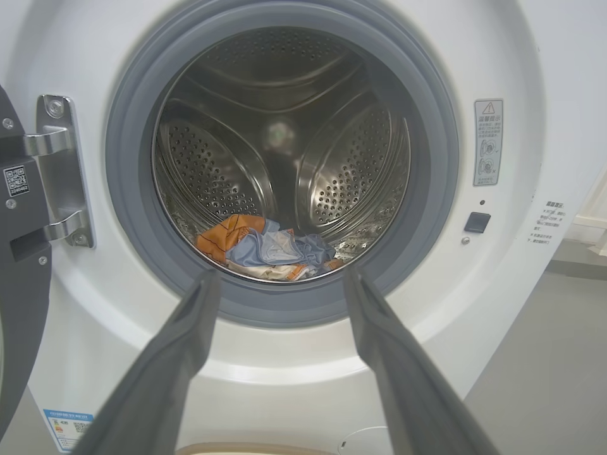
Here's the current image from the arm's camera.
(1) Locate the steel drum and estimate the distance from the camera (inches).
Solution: (278, 158), 22.6 inches
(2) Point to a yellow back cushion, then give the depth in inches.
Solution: I can't spot any yellow back cushion.
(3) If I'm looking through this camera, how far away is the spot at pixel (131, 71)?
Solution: About 8.7 inches
